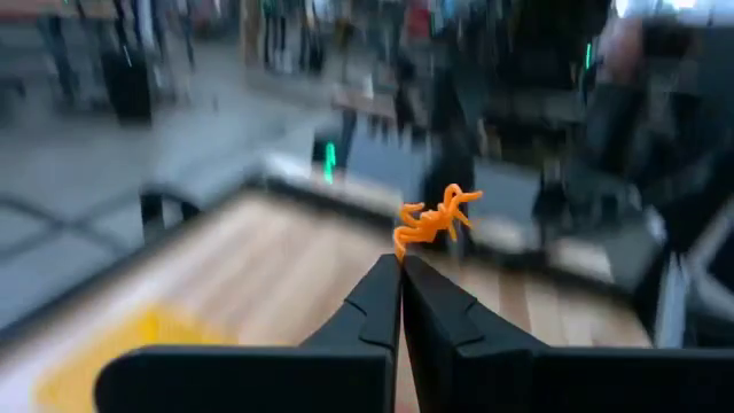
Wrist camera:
**Question:** Please report the distance between the lens and the spot at (90, 286).
**Answer:** 0.44 m

**Question:** What distance separates the spot at (284, 98) from the camera?
**Answer:** 4.76 m

**Question:** Next, the distance between the spot at (284, 98) and the spot at (90, 286).
**Answer:** 4.64 m

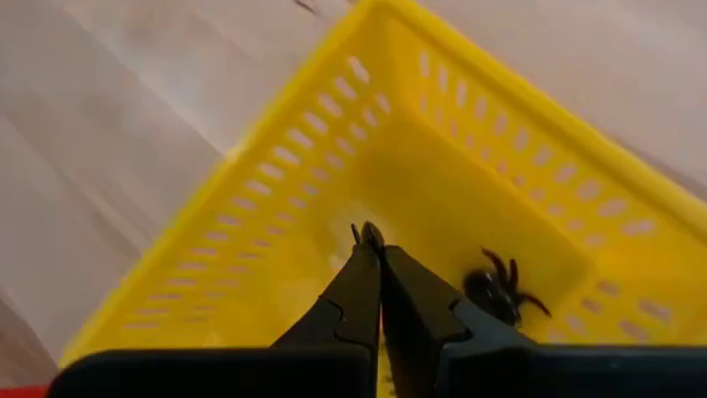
**Question:** Please report the distance between the lens and the black spider seen at (501, 291).
**Answer:** 0.14 m

**Question:** What distance separates the yellow basket seen at (538, 169) from the camera?
**Answer:** 0.11 m

**Question:** Next, the distance between the yellow basket seen at (538, 169) and the black spider seen at (501, 291).
**Answer:** 0.05 m

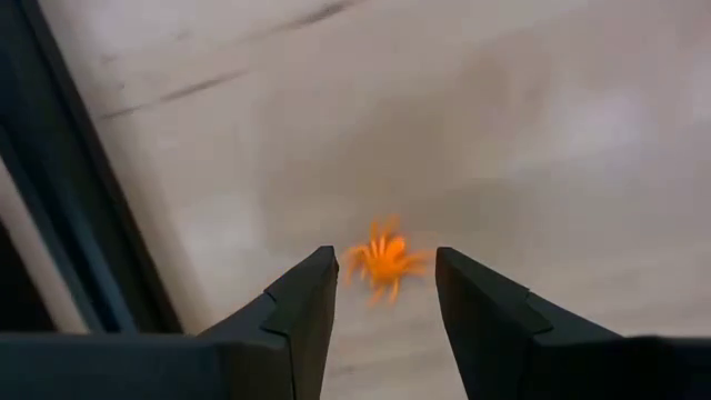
**Question:** Please report the distance between the lens and the small orange spider-shaped trinket seen at (383, 263).
**Answer:** 0.13 m

**Question:** What distance separates the spot at (504, 238) from the camera?
**Answer:** 0.13 m

**Question:** Next, the distance between the small orange spider-shaped trinket seen at (383, 263) and the spot at (518, 26).
**Answer:** 0.09 m

